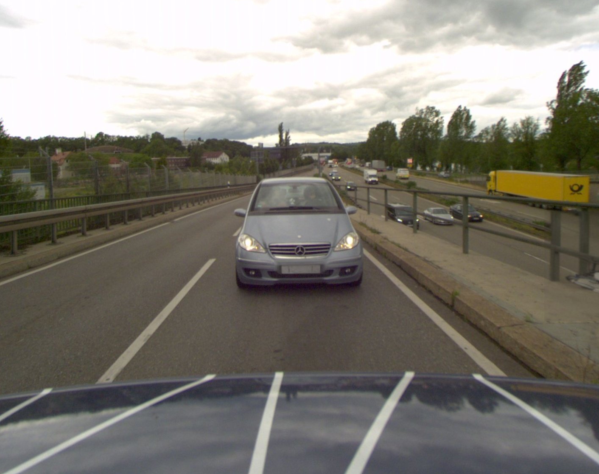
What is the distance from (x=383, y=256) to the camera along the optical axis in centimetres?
753

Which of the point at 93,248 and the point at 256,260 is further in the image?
the point at 93,248

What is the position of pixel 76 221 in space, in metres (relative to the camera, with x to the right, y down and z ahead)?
(-5.62, -0.41, 9.36)

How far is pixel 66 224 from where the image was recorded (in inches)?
348

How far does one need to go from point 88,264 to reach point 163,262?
62.0 inches

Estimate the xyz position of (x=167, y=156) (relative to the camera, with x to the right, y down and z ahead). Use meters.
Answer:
(-9.43, -5.66, 26.15)

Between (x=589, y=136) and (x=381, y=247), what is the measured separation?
183ft

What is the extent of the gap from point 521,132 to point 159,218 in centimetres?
8428

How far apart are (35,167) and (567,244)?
20117 millimetres

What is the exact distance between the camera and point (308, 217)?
581 centimetres

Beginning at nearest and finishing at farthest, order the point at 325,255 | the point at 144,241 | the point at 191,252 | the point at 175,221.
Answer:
the point at 325,255 < the point at 191,252 < the point at 144,241 < the point at 175,221

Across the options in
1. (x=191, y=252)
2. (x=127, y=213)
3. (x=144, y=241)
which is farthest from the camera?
(x=127, y=213)

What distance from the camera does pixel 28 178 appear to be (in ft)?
29.3

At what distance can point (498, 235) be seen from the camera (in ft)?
103

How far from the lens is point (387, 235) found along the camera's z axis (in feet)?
32.4

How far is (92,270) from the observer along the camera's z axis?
7.36 metres

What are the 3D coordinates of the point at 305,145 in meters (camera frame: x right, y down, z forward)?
(0.66, -16.58, 67.57)

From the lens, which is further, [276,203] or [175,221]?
[175,221]

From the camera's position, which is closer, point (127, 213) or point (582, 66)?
point (127, 213)

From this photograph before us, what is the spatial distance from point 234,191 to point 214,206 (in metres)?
16.0

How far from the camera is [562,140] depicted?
190ft

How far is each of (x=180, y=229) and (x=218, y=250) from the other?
4.57m

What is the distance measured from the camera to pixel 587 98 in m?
53.5
